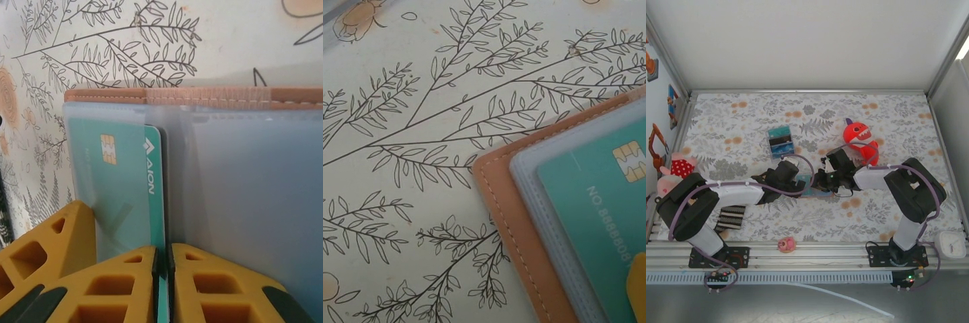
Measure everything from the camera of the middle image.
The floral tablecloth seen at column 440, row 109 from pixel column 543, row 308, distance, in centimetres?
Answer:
around 7.4 cm
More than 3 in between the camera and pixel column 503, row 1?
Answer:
yes
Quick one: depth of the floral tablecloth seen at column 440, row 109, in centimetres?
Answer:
around 12.2 cm
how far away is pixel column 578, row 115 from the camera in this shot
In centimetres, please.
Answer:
around 12.2 cm
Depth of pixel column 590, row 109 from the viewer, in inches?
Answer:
around 4.8 in
